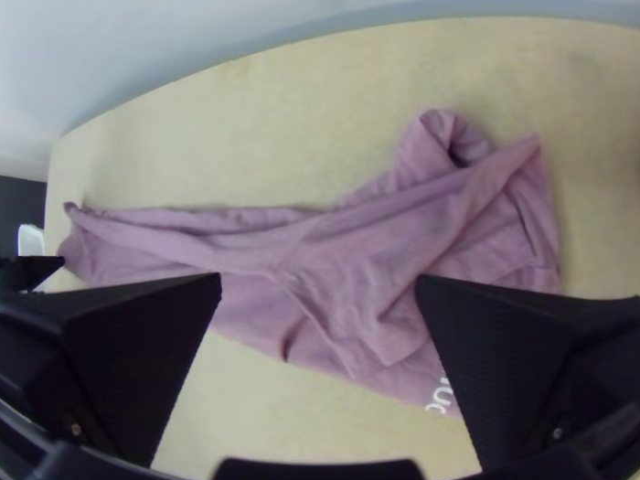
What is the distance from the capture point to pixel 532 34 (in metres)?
0.154

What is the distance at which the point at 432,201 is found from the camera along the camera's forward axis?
17.5cm

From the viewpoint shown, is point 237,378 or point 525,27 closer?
point 525,27

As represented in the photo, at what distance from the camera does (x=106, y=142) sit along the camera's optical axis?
366 mm

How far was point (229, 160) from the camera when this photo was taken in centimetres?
26.2

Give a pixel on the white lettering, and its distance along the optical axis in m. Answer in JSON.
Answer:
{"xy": [437, 397], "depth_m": 0.184}

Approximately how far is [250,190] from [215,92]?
4.48 inches

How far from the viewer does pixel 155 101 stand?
0.315m

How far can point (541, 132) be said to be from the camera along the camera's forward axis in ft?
0.525

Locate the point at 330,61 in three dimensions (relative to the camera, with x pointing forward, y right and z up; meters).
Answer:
(0.222, 0.008, 0.141)

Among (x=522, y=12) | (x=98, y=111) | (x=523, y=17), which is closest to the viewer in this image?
(x=523, y=17)

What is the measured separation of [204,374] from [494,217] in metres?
0.285

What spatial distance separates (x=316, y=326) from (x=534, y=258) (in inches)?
5.72

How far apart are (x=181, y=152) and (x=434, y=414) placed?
1.062ft

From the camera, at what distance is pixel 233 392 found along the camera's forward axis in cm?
26.3

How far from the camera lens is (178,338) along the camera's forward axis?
0.079 m

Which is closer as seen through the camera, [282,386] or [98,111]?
[282,386]

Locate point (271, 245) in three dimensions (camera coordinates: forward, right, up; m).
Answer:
(0.224, -0.035, -0.004)
